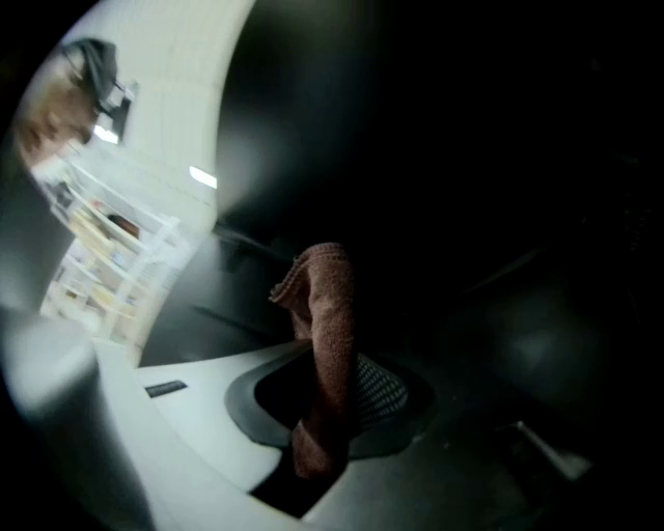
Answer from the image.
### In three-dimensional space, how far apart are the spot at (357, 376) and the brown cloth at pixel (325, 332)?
0.036 metres

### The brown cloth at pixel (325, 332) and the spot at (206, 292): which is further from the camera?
The spot at (206, 292)

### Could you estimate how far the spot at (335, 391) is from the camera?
0.080 metres

